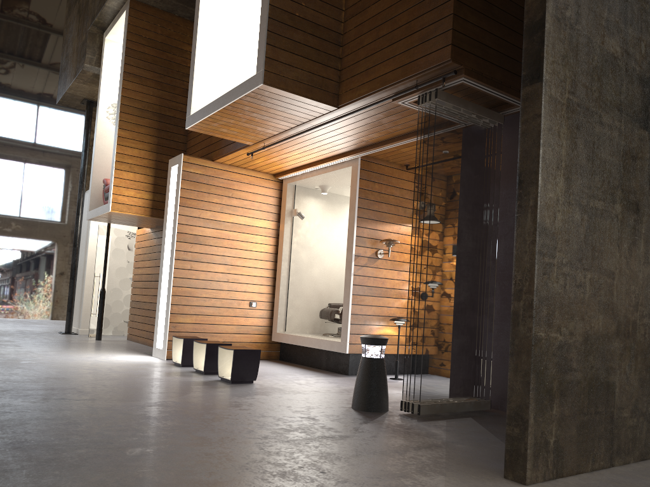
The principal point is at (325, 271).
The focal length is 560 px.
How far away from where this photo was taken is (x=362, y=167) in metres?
7.78

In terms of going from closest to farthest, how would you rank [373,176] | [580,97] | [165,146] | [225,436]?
[580,97]
[225,436]
[373,176]
[165,146]

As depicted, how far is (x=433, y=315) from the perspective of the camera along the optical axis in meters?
5.09

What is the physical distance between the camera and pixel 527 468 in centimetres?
315

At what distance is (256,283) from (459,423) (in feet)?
16.2

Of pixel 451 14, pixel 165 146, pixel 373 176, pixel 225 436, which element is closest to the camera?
pixel 225 436

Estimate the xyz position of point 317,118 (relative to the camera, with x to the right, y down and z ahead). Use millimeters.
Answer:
(-90, -1747, 6398)

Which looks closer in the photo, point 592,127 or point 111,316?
point 592,127

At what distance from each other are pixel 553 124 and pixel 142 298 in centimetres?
909

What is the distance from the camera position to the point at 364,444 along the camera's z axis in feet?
12.7

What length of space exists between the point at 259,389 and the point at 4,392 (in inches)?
94.5

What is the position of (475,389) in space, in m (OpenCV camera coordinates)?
(1.45, 1.14, 5.41)

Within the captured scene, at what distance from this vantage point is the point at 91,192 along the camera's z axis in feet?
33.4

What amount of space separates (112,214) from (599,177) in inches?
306

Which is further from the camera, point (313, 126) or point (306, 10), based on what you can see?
point (313, 126)

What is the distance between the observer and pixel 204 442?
362 cm

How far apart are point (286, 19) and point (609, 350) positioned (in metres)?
4.30

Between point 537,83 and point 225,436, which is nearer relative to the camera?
point 537,83

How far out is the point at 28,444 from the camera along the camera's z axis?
10.9ft

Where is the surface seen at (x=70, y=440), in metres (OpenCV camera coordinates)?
(-1.57, 1.04, 3.47)

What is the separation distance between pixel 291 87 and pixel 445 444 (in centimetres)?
374

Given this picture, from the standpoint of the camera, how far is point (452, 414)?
5.28 meters

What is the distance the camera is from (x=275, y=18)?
5610 millimetres
